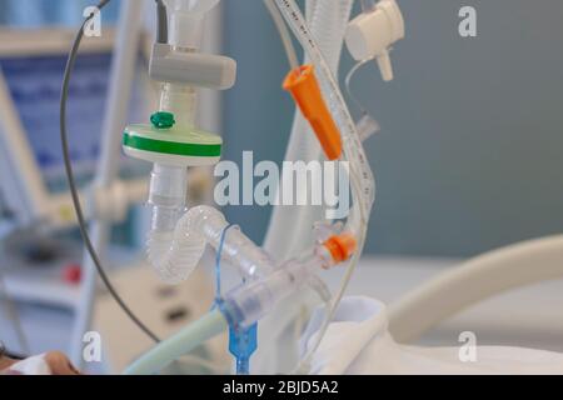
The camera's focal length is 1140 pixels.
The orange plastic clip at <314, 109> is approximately 17mm in width.
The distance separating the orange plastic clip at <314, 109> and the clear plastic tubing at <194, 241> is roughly 132mm.
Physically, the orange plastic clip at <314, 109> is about 67mm in length.
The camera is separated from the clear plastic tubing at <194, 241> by 817mm.
